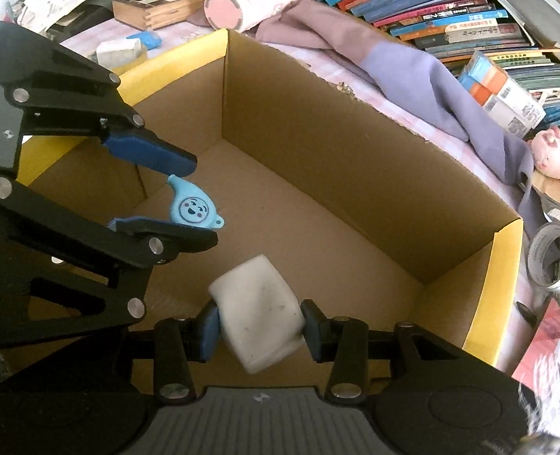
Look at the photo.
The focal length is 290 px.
the white eraser block near x=259, y=316 range from camera (centimetres): 12.8
point-to-point distance the box near x=348, y=164–the white eraser block near x=259, y=316 (centimetres): 12.7
depth margin the spot at x=378, y=7 over the box near x=348, y=164 (centimetres): 20.4
the spot at x=270, y=3 depth from viewpoint (centimetres): 36.0
the spot at x=272, y=141 distance from viewpoint (centimetres): 23.6
the spot at x=499, y=176 observed depth (centimetres): 34.4
the spot at x=309, y=312 to the spot at x=197, y=113 straight line (centimetres): 16.8
